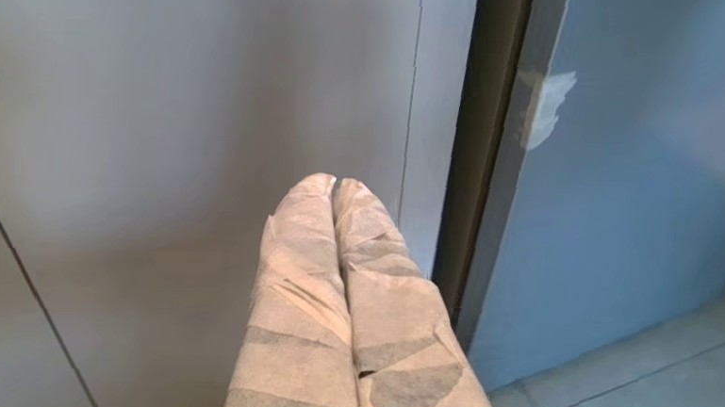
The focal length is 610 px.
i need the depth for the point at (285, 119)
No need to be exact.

66 cm

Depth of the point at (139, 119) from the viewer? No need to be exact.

57 cm

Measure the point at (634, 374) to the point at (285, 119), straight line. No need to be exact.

90 cm

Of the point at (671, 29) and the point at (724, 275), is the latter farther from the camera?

yes

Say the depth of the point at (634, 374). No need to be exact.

122 cm

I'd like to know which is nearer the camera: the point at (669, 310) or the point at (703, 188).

the point at (703, 188)

